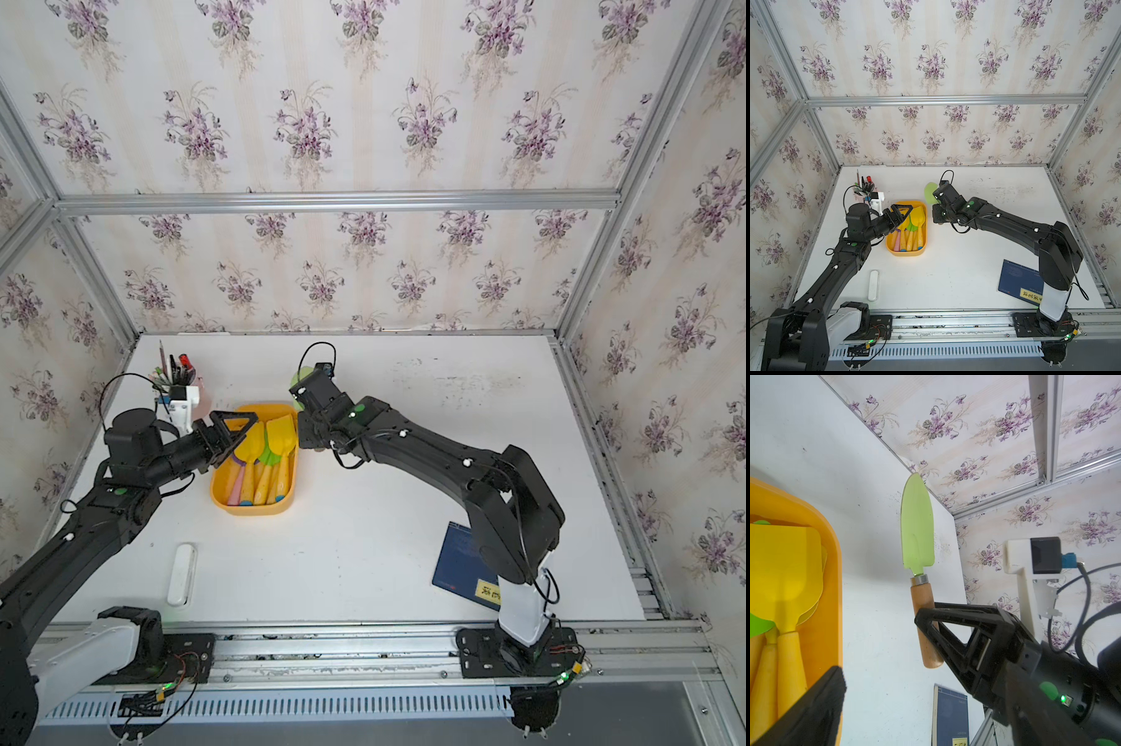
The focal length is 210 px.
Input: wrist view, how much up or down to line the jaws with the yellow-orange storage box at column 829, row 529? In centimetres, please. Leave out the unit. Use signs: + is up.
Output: 1.0
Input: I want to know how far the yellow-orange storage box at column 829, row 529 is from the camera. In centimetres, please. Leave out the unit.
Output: 23.2
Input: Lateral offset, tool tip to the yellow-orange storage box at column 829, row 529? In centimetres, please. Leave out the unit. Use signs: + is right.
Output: -11.2
